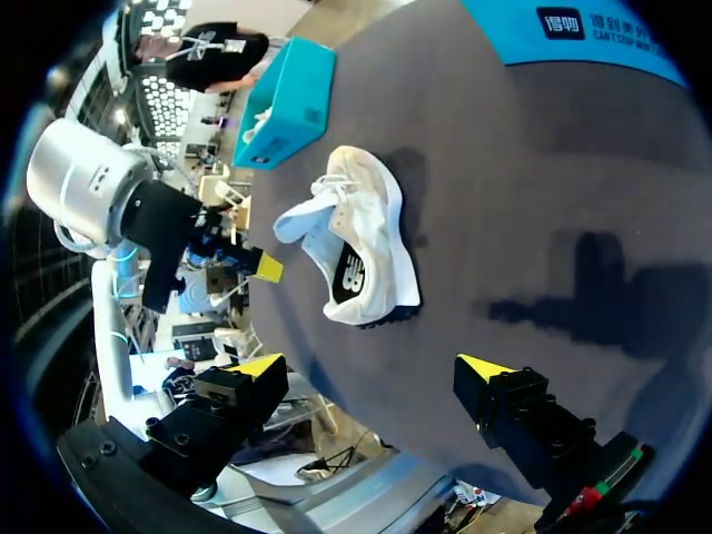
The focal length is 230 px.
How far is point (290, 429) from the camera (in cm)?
229.9
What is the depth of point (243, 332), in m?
3.94
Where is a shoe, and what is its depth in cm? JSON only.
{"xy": [362, 238], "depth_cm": 26.9}
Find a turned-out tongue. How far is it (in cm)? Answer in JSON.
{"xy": [298, 217], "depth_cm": 26.7}
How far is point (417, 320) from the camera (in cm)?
32.7
